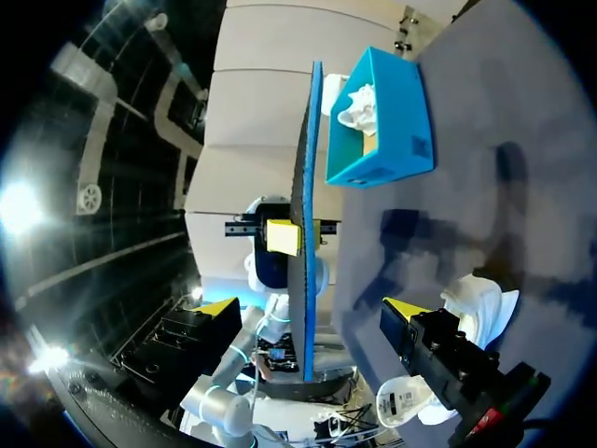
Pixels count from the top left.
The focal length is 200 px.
Q1. Please report the distance between the lens and point (236, 249). Answer in cm. Round it. Leave out the unit.
A1. 173

Q2. What's the straight distance from point (340, 330) over to point (360, 250)? Answer in cm. Round it. Leave out the unit.
A2. 41

Q3. How far back from the lens is point (340, 330)? Answer in cm. Round it. Leave out the unit.
A3. 82

Q4. Which of point (360, 250) and point (306, 71) is at the front, depth-wise?
A4. point (360, 250)

